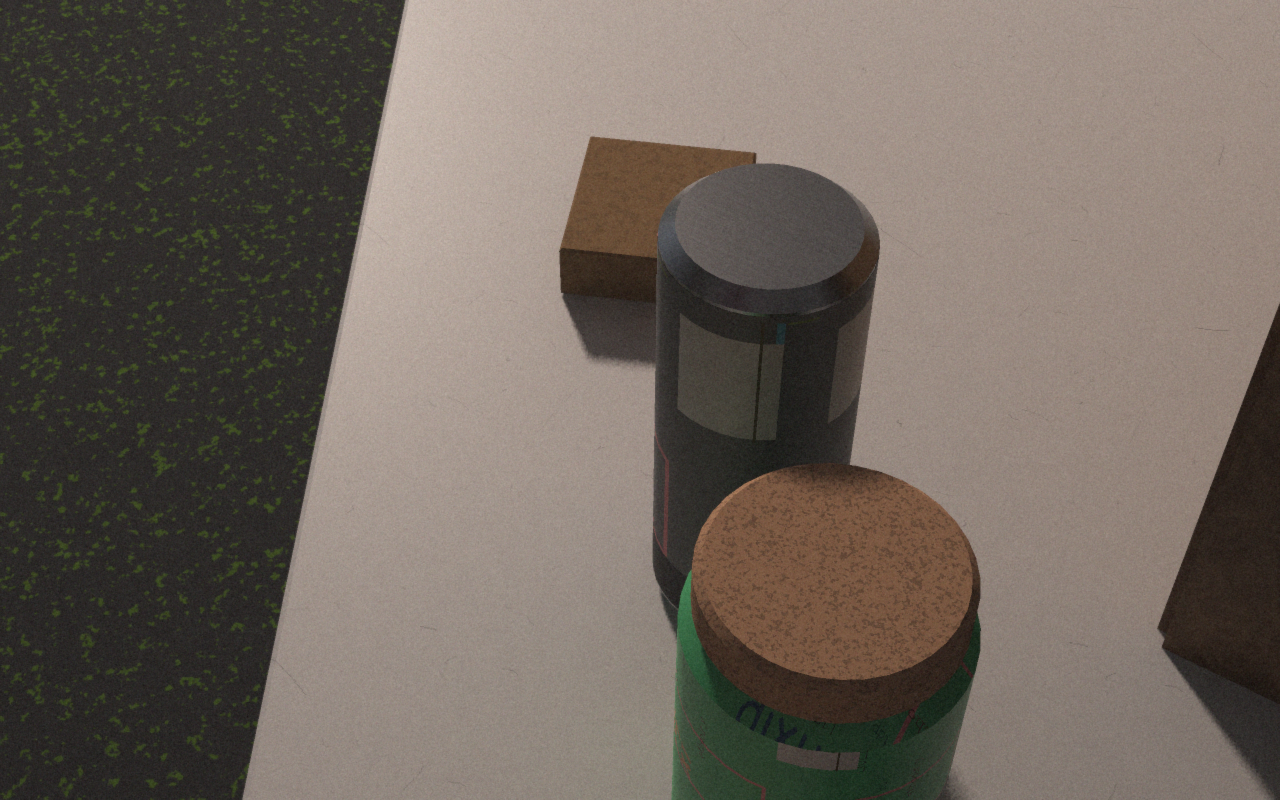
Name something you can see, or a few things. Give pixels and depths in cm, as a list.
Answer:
- jar [824, 642]: 36.1 cm

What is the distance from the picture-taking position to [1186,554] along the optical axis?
1.558 feet

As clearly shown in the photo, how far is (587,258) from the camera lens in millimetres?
579

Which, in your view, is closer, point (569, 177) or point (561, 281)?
point (561, 281)

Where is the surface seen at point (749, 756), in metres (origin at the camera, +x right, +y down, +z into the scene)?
(0.024, 0.077, 0.377)

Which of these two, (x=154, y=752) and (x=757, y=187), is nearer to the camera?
(x=757, y=187)

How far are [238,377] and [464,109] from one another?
3.112ft

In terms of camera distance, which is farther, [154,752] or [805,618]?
[154,752]

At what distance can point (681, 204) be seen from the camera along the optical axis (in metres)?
0.42

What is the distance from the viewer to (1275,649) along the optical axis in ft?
1.54

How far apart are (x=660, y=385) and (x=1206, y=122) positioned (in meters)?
0.31

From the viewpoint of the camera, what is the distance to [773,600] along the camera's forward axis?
36.8 cm

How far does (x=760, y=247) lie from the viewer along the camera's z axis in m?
0.41

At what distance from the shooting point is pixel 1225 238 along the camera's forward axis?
0.61 m

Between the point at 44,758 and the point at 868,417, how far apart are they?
936 mm

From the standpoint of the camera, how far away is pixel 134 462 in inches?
58.70

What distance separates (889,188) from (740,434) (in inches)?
8.89

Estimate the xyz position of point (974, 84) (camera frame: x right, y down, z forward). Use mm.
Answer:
(128, -121, 673)
